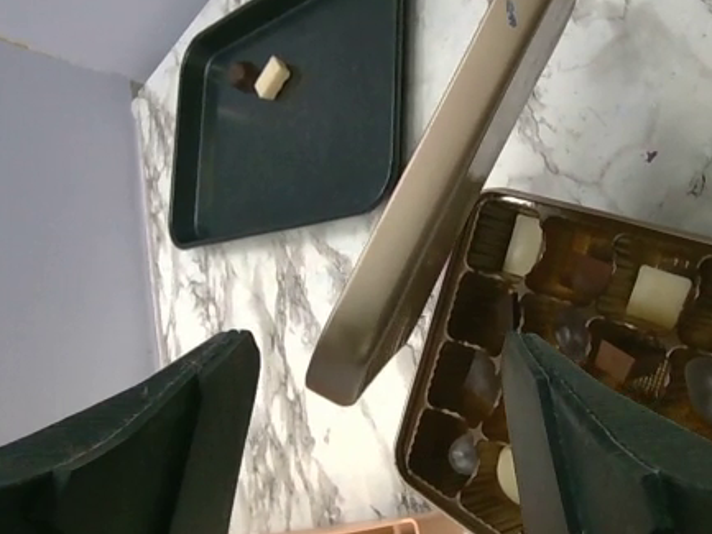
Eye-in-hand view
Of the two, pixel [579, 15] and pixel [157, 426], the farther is pixel [579, 15].
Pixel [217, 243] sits 64.7 centimeters from the camera.
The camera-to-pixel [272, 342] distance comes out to 59.6 centimeters.
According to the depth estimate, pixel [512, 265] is 38.3 centimeters from the camera.
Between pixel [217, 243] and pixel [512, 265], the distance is 35.0 centimeters.
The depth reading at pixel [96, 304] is 74.2 centimeters.
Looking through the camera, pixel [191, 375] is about 11.6 centimeters away.
